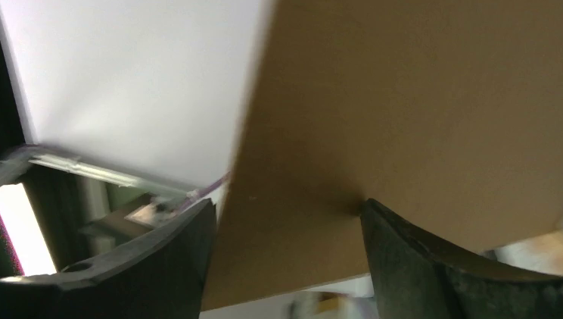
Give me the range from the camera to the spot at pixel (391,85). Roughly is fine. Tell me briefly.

About 13 cm.

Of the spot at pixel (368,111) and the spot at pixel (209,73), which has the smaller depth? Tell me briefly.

The spot at pixel (368,111), it seems.

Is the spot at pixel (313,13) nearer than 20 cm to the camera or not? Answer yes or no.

yes

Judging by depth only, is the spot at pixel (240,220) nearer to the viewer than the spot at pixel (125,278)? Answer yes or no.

no

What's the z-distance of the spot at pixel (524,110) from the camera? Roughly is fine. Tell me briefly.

Somewhere near 18 cm.

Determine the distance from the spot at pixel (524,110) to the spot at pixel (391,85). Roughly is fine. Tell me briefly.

It comes to 11 cm.

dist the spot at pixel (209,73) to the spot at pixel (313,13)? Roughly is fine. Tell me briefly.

Around 58 cm, point to point.

